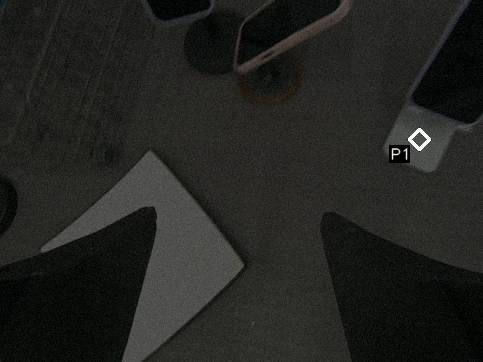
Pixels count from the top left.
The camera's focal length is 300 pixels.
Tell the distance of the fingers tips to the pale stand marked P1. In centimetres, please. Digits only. 31.7
